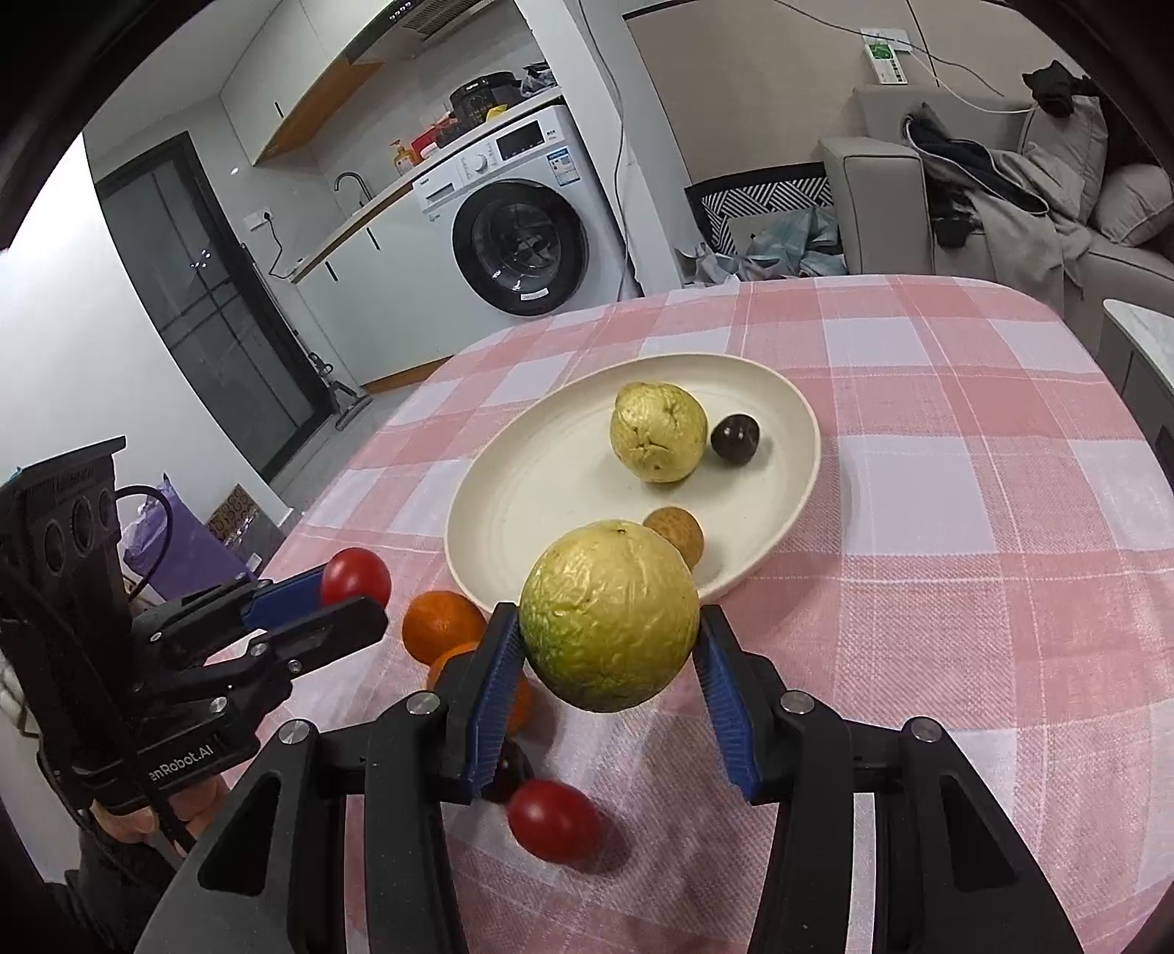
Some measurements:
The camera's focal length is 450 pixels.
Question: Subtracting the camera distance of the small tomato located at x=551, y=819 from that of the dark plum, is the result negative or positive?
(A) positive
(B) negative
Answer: (A) positive

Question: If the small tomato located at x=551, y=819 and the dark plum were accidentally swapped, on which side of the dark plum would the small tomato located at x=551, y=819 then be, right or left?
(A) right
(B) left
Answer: (A) right

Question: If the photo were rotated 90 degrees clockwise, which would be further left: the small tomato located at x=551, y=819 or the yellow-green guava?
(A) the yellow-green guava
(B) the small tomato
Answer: (B) the small tomato

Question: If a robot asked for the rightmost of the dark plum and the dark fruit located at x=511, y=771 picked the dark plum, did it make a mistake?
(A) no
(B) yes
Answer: (A) no

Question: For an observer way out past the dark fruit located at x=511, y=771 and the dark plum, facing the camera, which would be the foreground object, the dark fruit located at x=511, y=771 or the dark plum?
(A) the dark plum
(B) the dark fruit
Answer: (A) the dark plum

